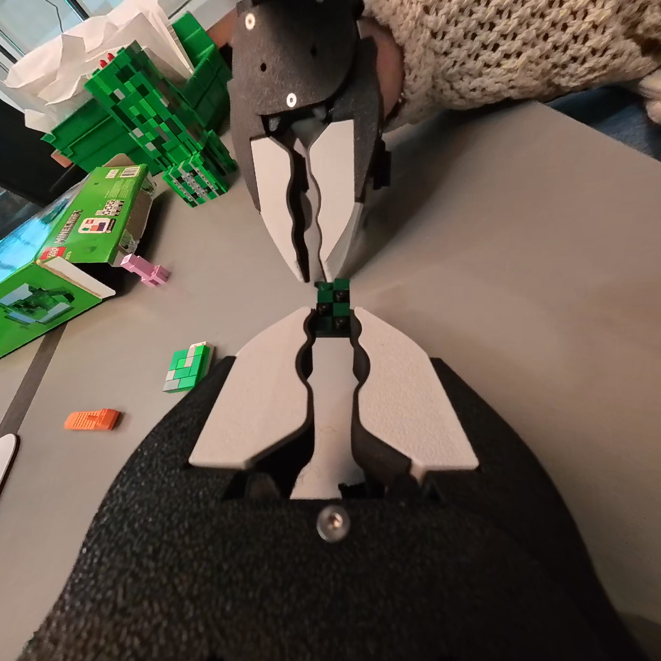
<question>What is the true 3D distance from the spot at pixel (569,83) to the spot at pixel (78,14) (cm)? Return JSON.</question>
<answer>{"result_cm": 452}</answer>
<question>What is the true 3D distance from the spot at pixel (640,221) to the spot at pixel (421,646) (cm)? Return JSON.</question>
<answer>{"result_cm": 20}</answer>
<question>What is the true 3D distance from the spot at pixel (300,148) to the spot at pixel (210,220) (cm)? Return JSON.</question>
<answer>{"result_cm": 14}</answer>
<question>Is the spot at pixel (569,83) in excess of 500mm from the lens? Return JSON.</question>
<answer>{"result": false}</answer>
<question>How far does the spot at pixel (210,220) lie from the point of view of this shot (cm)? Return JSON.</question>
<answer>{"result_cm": 35}</answer>
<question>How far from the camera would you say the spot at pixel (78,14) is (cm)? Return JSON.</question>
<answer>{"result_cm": 262}</answer>
